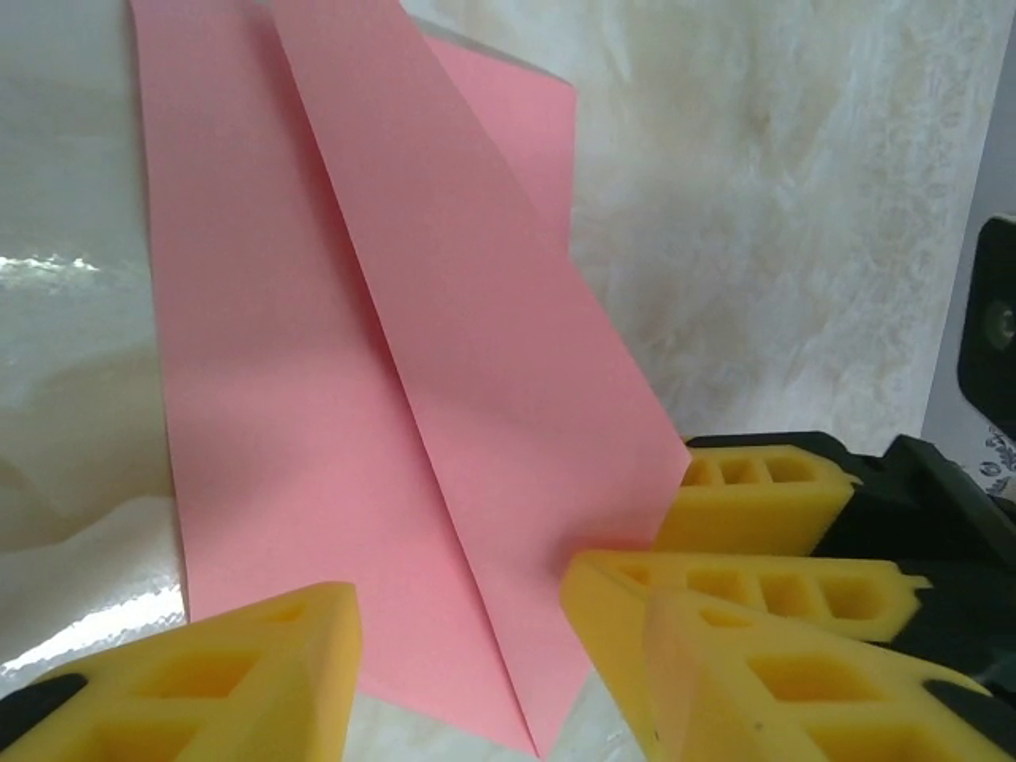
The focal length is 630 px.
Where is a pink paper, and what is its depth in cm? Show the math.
Location: (556, 451)
Edge pixels: (402, 381), (600, 308)
Apparent size = √((600 − 402)² + (381 − 308)²) = 211 px
Real size ≈ 4.0 cm
Depth = focal length × real size ÷ apparent size = 630 × 4.0 ÷ 211 = 11.9 cm
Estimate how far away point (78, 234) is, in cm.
8.5
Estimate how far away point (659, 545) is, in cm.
12.6
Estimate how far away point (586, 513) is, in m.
0.125
